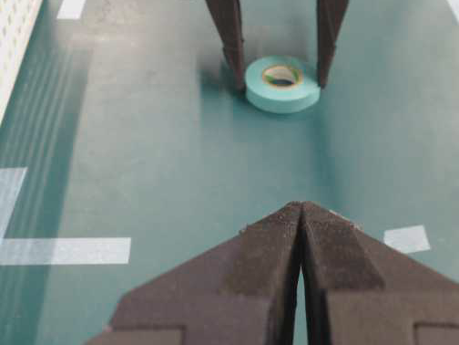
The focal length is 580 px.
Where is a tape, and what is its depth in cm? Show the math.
Position in the image: (282, 84)
Opposite edges: (246, 85), (318, 85)
Size in the image = 318 − 246 = 72 px
Physical size ≈ 5.0 cm
Distance = focal length × physical size ÷ size in the image = 580 × 5.0 ÷ 72 = 40.3 cm
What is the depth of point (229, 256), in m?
0.103
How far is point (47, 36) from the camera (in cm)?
44.0
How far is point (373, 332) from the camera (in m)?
0.073
